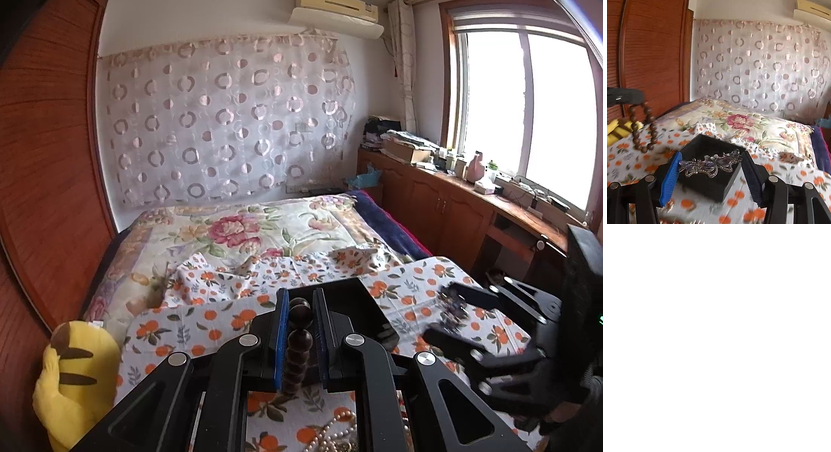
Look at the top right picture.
Looking at pixel (635,90) and the open black box located at (708,186), the camera sits closer to pixel (635,90).
Along the camera's viewing axis, the wooden wardrobe located at (649,54) is eighty-seven centimetres out.
Relative to the camera, pixel (738,108) sits at a depth of one hundred forty-six centimetres.
Pixel (650,182) appears at a camera distance of six centimetres.
Straight-line distance, the open black box located at (708,186) to the wooden wardrobe located at (649,54): one hundred seven centimetres.
The distance between the lens and pixel (674,195) is twenty centimetres.
When pixel (793,170) and pixel (655,56) are compared by distance to the camera, the closer is pixel (793,170).
By my estimate, pixel (699,53) is two hundred fourteen centimetres from the camera.
